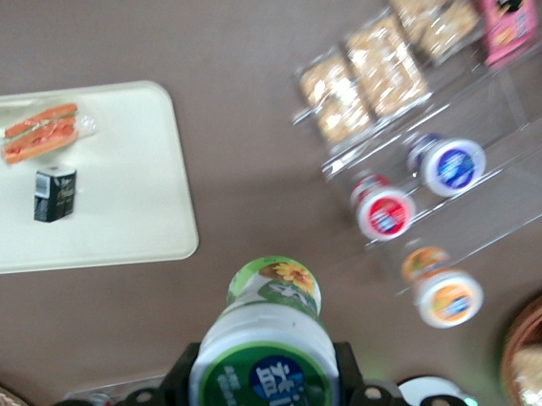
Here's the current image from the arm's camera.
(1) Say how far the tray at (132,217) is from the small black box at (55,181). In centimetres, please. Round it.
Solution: 11 centimetres
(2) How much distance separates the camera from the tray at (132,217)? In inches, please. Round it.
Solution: 23 inches
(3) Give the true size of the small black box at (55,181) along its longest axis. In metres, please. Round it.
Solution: 0.08 metres
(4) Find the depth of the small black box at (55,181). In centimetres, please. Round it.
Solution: 51 centimetres
